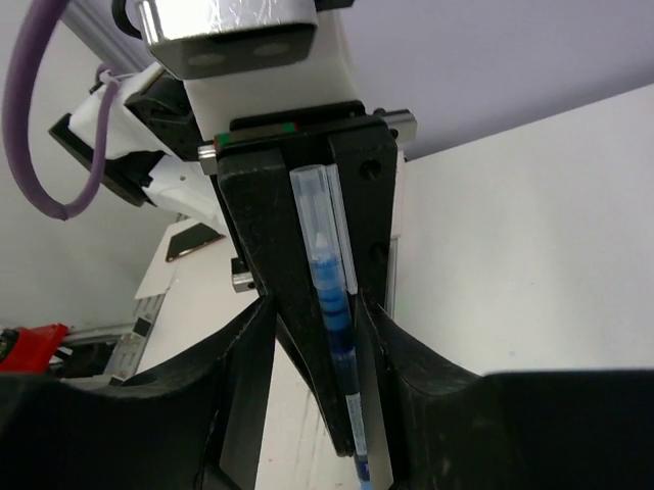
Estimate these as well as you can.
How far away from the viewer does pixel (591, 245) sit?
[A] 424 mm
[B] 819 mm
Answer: [A] 424 mm
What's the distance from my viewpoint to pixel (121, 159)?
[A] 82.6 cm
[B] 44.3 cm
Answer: [B] 44.3 cm
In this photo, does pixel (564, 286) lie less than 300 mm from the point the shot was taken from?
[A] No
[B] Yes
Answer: [A] No
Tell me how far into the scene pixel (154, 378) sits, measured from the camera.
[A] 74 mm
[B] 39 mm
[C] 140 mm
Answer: [A] 74 mm
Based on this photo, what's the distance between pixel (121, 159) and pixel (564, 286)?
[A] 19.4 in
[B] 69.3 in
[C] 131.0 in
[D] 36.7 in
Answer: [A] 19.4 in
